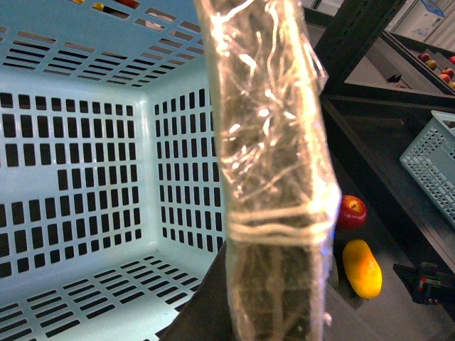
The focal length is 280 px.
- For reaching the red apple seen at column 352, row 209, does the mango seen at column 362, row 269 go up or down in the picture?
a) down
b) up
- b) up
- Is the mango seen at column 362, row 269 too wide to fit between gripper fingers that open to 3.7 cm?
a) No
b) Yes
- b) Yes
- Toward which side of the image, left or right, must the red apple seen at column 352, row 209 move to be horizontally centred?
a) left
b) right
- a) left
